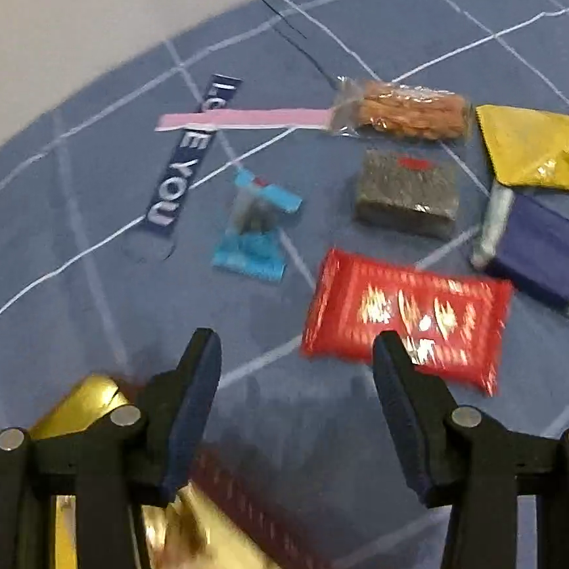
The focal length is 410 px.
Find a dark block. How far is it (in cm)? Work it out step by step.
Position in the image: (406, 194)
Edges: (355, 182), (458, 204)
Span in pixels = sqrt((458 - 355)^2 + (204 - 182)^2) = 105 px
True span ≈ 6.0 cm
Distance from the camera = focal length * true span / span in pixels = 410 * 6.0 / 105 = 23.4 cm
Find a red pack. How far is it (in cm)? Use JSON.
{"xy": [408, 316], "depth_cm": 20.2}
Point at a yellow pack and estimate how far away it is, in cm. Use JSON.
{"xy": [539, 148], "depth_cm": 22.3}
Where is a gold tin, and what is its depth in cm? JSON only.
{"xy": [171, 552], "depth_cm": 15.7}
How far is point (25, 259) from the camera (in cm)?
26.6
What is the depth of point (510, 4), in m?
0.315
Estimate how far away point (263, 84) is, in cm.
30.0
